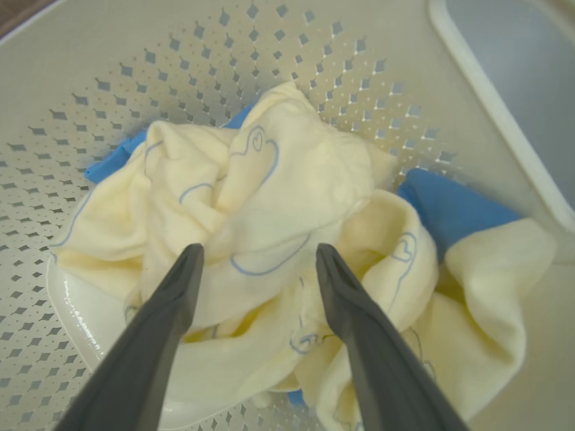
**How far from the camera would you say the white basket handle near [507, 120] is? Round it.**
10 centimetres.

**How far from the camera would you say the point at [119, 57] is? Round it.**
13 centimetres.

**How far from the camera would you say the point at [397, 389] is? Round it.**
6 centimetres.

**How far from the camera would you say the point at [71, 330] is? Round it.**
20 centimetres.

